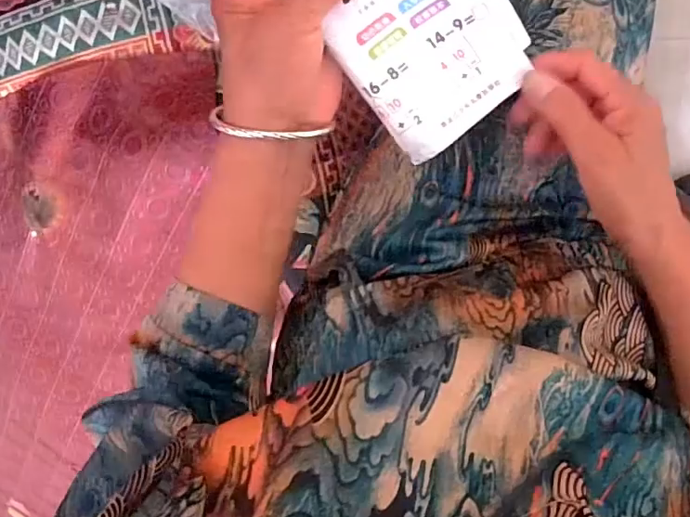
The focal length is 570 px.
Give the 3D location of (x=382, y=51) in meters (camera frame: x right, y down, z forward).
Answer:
(0.019, -0.107, 0.280)

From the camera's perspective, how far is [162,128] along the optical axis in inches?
16.94

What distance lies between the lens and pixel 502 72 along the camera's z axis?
0.287 metres

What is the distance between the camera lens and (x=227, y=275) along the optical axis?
0.983ft

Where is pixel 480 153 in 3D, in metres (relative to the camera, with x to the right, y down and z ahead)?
(0.085, -0.066, 0.348)

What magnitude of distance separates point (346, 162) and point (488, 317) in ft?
0.650

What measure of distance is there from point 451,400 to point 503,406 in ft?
0.083

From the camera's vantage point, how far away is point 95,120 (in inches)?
17.32

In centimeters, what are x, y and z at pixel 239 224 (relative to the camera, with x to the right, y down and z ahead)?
(-5.4, -1.8, 29.1)

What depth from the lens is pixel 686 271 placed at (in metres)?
0.263

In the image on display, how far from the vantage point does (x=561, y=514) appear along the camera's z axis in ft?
0.513

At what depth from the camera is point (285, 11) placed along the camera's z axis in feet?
0.817

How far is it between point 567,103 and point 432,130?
0.241 feet

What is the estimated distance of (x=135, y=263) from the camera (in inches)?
19.54

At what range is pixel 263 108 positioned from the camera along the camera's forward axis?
26.5 centimetres
